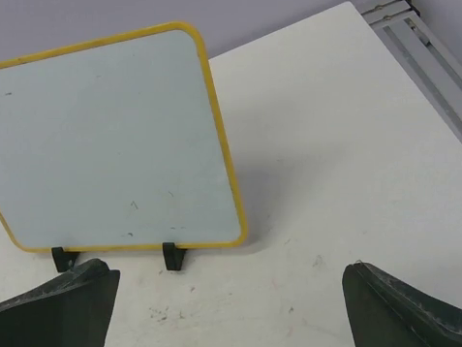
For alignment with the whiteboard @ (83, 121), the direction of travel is left.
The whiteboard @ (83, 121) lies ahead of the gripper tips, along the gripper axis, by 237 millimeters.
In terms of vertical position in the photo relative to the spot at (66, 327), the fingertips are further up.
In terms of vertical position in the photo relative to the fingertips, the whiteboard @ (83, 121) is further up.
